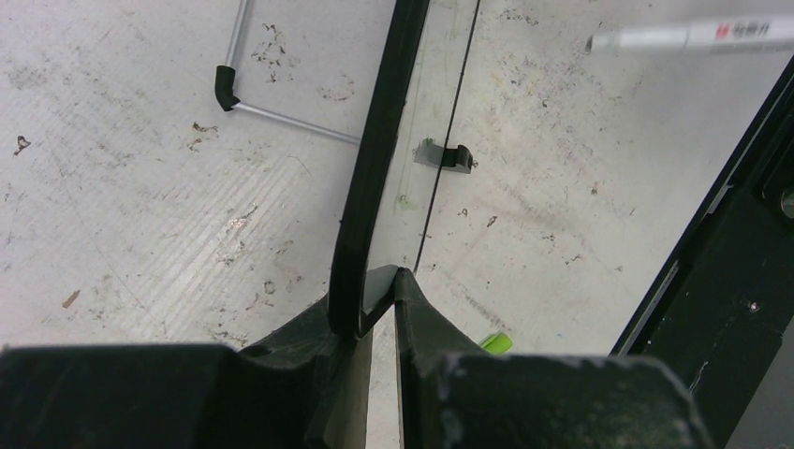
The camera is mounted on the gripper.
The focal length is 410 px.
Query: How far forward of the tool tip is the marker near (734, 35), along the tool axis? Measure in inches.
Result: 1.9
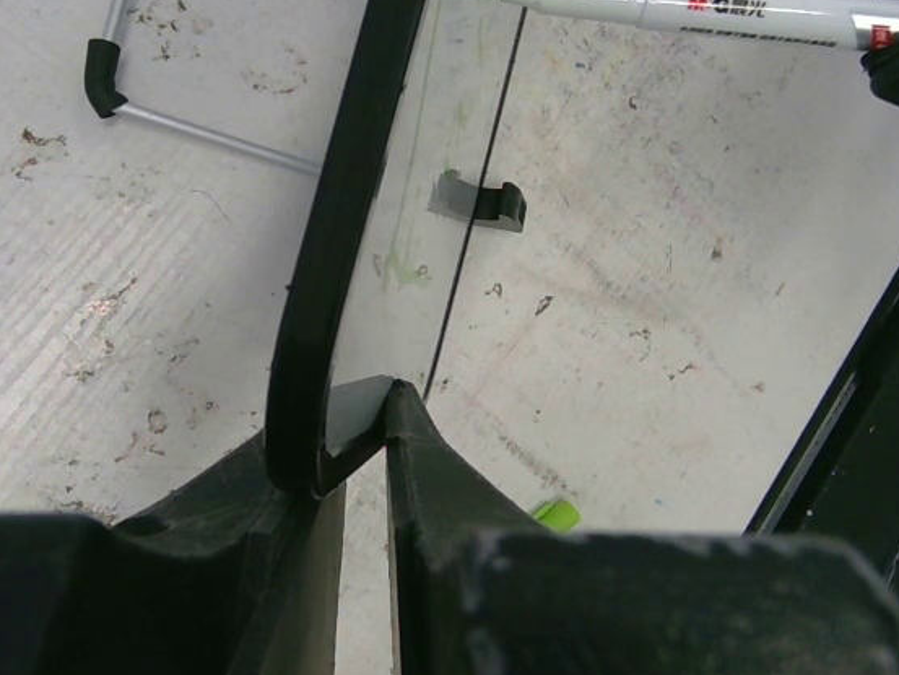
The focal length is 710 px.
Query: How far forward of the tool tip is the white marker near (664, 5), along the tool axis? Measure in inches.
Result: 2.4
